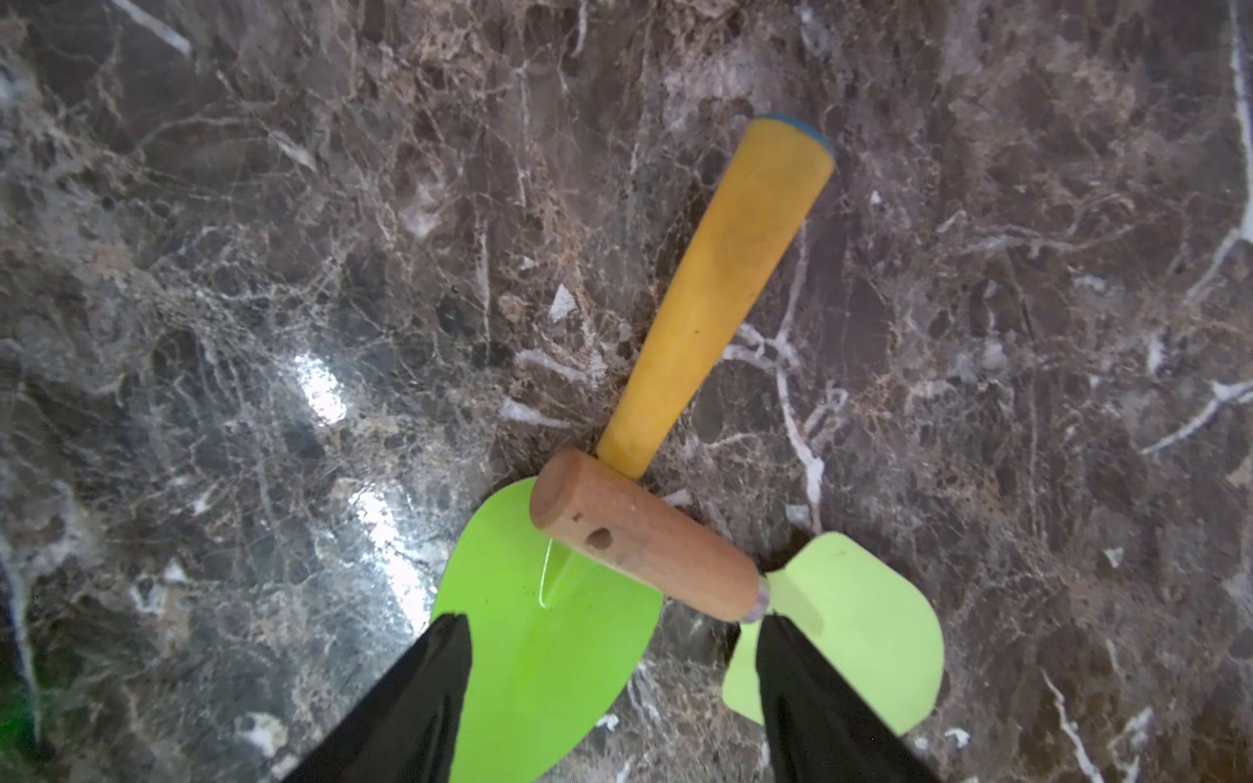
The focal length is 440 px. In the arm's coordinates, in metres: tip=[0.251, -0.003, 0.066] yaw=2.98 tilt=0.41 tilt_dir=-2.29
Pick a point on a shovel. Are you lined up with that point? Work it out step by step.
Shovel: pixel (563, 621)
Spot straight below the gripper: (574, 524)
Offset right in the picture ≈ -0.006 m
Offset up in the picture ≈ -0.027 m
Picture right, in the arm's axes = (cos(yaw), sin(yaw)) = (cos(2.98), sin(2.98)) = (-0.987, 0.161)
Picture up, in the arm's axes = (-sin(yaw), cos(yaw)) = (-0.161, -0.987)
Move = offset right × picture right + offset up × picture up = -0.006 × (-0.987, 0.161) + (-0.027) × (-0.161, -0.987) = (0.010, 0.026) m
Goal = tip + move = (0.251, -0.003) + (0.010, 0.026) = (0.261, 0.023) m
Distance to move = √(0.010² + 0.026²) = 0.028 m
Lined up (within 0.02 m)? 0.028 ≥ 0.02, so no
